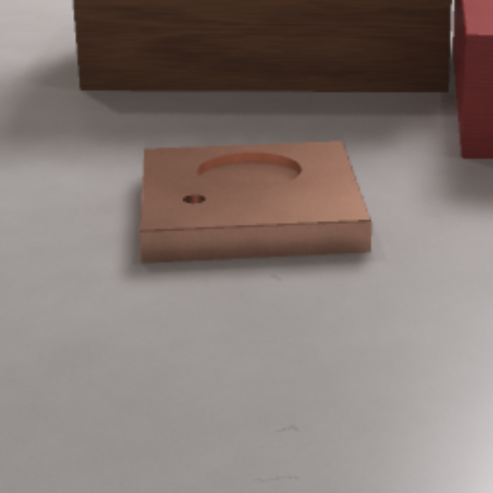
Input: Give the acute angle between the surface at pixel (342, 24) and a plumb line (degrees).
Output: 0
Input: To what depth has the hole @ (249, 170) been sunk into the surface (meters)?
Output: 0.003
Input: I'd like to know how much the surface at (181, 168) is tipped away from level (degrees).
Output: 0
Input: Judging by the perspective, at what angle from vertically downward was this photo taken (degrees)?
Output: 66
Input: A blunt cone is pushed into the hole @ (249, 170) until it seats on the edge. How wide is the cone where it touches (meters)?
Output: 0.034
